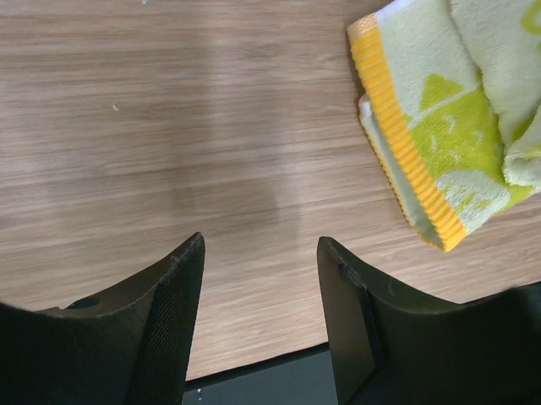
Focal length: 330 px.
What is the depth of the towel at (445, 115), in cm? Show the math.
Physical size ≈ 7.3 cm
Endpoints: (372, 145), (500, 94)
Size in pixels = √((500 - 372)² + (145 - 94)²) = 138 px
Depth = focal length · physical size / size in pixels = 330 · 7.3 / 138 = 17.5 cm
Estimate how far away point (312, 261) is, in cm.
19.1
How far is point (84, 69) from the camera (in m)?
0.129
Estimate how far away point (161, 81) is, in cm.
13.8
